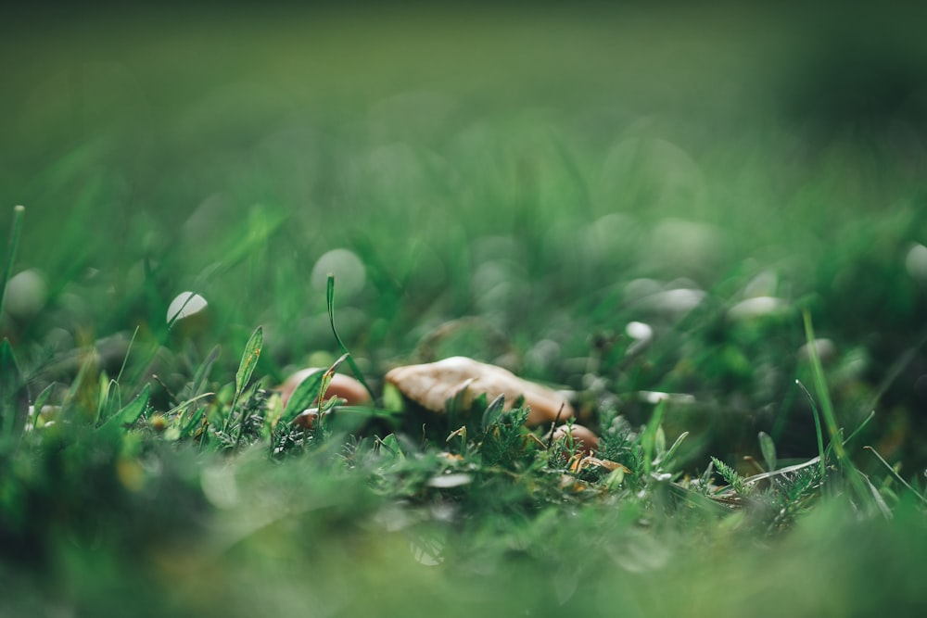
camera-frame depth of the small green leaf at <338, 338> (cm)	33.1
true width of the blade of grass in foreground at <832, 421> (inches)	0.1
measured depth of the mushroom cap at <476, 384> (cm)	33.7
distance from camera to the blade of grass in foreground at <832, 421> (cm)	32.4
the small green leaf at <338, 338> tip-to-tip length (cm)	3.4
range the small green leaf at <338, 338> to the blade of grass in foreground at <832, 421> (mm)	123
